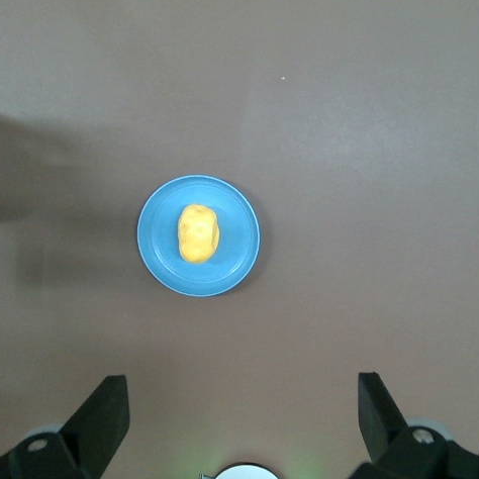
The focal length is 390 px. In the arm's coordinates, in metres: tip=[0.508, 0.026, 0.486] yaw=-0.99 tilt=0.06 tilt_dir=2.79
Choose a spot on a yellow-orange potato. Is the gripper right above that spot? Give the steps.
Yellow-orange potato: pixel (198, 233)
Where the gripper would land: (274, 229)
Gap right in the picture ≈ -0.113 m
Gap up in the picture ≈ 0.001 m
Picture right, in the arm's axes = (cos(yaw), sin(yaw)) = (cos(-0.99), sin(-0.99)) = (0.549, -0.836)
Picture up, in the arm's axes = (-sin(yaw), cos(yaw)) = (0.836, 0.549)
Move = gap right * picture right + gap up * picture up = -0.113 * (0.549, -0.836) + 0.001 * (0.836, 0.549) = (-0.061, 0.095) m
New position = tip + move = (0.508, 0.026) + (-0.061, 0.095) = (0.447, 0.121) m
Length of the move = sqrt((-0.061)^2 + 0.095^2) = 0.113 m
Lined up (within 0.02 m)? 0.113 >= 0.02, so no
